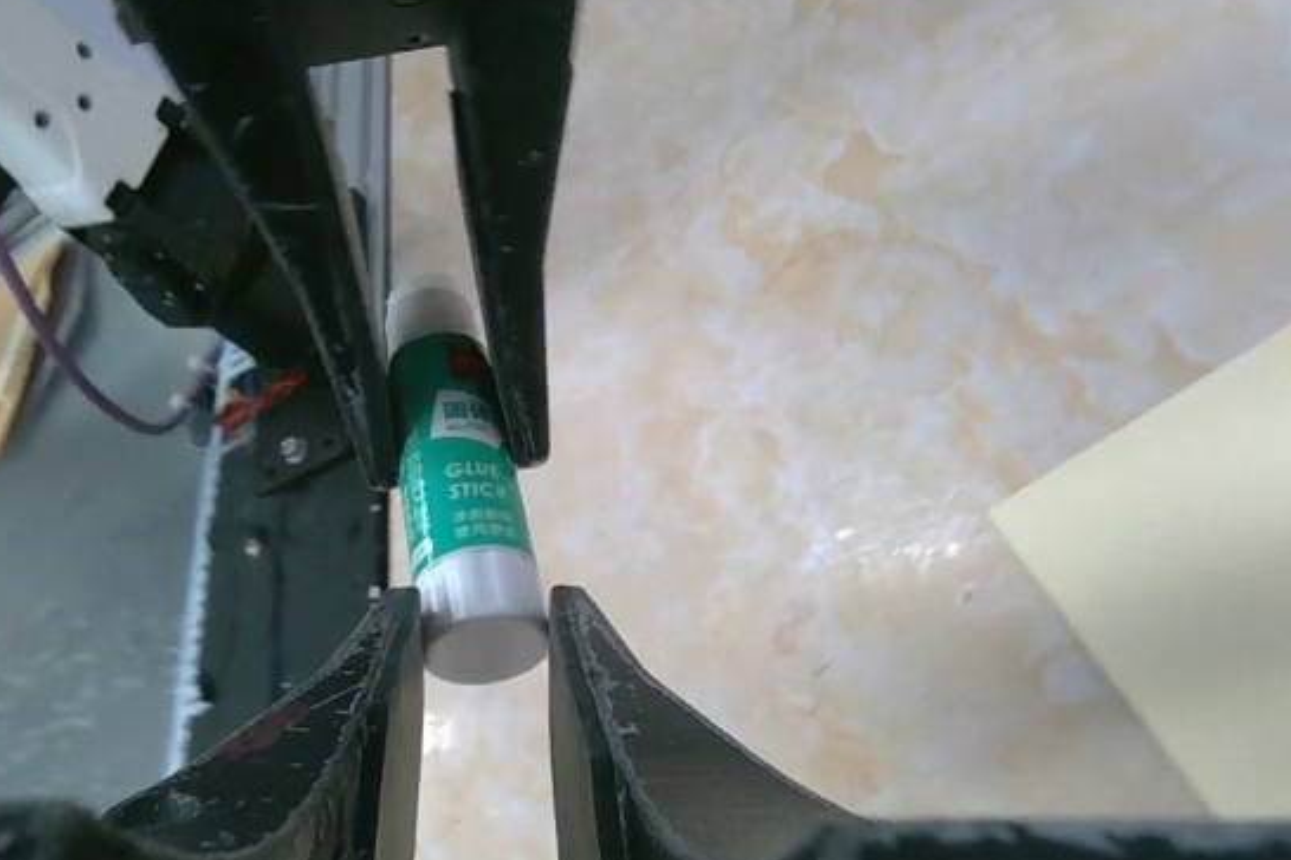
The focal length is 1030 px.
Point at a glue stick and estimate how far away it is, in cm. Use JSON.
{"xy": [471, 561], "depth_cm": 14.7}
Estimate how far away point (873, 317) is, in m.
0.370
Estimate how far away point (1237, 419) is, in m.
0.284
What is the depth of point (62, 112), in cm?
41.7
